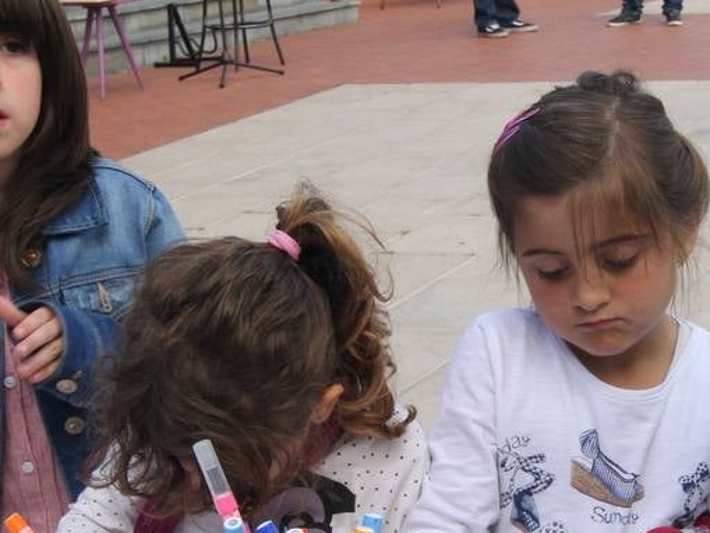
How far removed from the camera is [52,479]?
248 centimetres

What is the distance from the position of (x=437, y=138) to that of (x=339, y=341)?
6.53 metres

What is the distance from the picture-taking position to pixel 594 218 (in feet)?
6.58

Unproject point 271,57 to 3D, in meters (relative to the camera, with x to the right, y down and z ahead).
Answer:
(-0.61, -1.55, 12.57)

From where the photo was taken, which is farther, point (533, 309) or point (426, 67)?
point (426, 67)

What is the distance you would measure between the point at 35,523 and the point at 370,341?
664 millimetres

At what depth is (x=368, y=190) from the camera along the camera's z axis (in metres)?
7.44

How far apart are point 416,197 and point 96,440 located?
491 cm

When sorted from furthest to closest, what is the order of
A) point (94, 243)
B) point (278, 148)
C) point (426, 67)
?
point (426, 67)
point (278, 148)
point (94, 243)

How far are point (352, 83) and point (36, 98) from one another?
861 centimetres

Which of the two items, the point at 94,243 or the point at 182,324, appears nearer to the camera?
the point at 182,324

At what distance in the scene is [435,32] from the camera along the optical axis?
13.6m

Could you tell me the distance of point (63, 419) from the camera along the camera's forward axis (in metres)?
2.45

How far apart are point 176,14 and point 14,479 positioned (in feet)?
31.7

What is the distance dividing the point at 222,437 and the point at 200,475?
0.08 meters

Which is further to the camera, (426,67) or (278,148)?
(426,67)

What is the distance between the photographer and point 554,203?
202cm

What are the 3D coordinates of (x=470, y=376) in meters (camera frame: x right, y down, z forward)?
(0.15, 0.14, 2.17)

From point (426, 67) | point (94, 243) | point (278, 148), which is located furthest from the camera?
point (426, 67)

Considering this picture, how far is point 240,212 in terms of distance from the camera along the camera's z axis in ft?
23.3

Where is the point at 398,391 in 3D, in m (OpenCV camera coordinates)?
(0.12, 0.35, 4.62)

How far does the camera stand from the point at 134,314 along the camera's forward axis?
202cm

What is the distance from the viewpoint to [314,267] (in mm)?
2097
